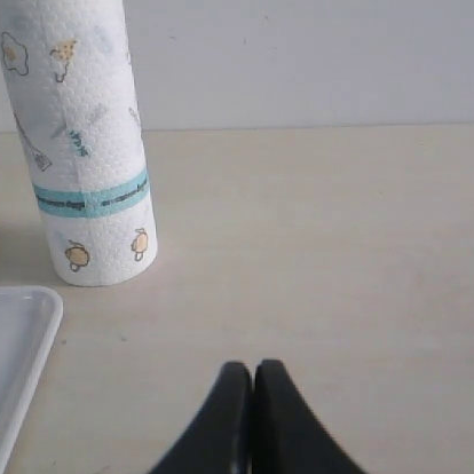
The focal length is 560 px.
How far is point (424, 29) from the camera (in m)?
0.59
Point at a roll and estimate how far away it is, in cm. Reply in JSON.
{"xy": [61, 48], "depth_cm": 33.3}
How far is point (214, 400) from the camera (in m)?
0.10
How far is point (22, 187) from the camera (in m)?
0.56
